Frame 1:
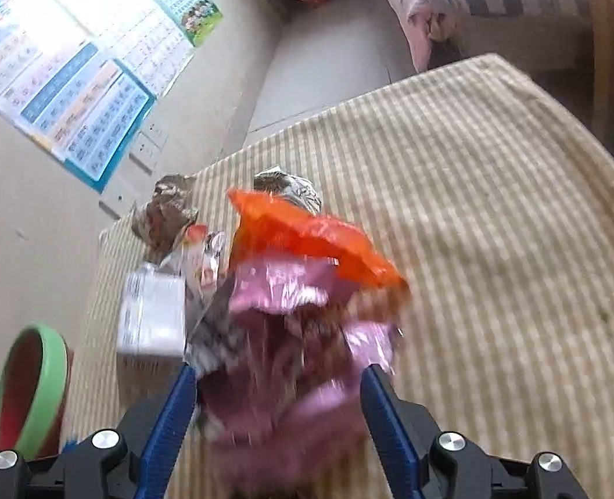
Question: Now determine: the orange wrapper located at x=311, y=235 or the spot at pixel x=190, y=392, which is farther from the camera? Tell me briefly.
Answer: Farther: the orange wrapper located at x=311, y=235

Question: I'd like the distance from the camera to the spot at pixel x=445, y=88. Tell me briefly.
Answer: Roughly 0.303 m.

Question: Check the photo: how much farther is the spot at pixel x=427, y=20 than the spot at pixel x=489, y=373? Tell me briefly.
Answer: Roughly 0.227 m.

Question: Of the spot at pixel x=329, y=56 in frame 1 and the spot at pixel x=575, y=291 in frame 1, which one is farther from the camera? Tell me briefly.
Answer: The spot at pixel x=329, y=56 in frame 1 is the more distant one.

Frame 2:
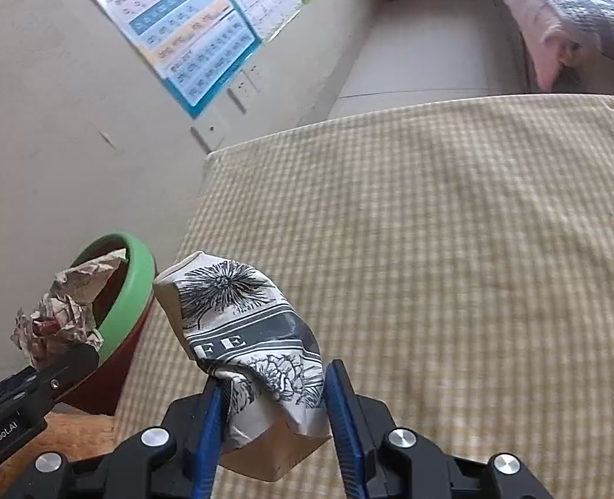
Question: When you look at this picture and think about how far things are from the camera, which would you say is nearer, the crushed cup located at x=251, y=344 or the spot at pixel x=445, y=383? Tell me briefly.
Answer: The crushed cup located at x=251, y=344 is nearer.

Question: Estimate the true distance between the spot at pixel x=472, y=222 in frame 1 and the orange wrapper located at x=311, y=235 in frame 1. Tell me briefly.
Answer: Approximately 0.117 m.

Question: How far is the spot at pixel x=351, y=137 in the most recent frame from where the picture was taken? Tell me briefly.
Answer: It's about 0.387 m away.

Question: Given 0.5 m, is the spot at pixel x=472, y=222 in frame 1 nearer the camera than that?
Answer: yes

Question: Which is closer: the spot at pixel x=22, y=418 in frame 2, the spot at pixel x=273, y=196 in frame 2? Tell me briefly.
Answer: Looks like the spot at pixel x=22, y=418 in frame 2.

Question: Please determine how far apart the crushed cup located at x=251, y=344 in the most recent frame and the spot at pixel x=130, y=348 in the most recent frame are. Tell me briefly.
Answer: About 0.279 m, straight-line.

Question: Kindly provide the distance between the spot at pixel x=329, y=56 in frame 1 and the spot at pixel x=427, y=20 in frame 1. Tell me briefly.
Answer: Around 1.230 m.

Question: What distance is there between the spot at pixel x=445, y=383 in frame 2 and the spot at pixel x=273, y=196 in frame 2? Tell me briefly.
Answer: Approximately 0.257 m.

